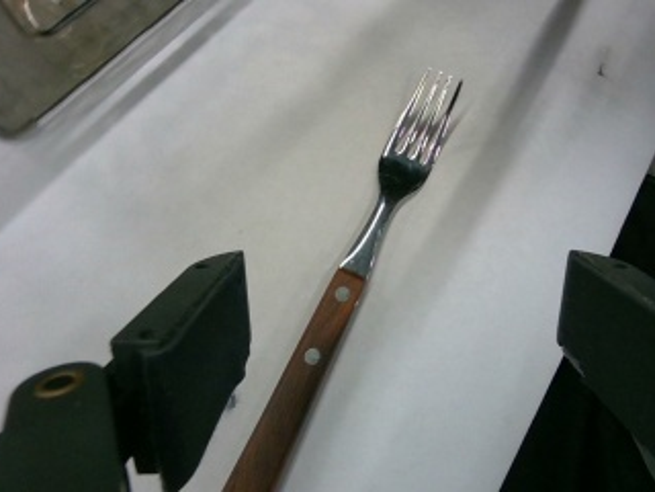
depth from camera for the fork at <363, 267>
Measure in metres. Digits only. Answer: 0.187
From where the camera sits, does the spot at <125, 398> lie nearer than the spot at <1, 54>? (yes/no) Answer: Yes.
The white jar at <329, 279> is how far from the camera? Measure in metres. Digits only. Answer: No white jar visible.
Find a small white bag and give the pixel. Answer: Not in the image.
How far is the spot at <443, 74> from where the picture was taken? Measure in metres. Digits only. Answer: 0.229
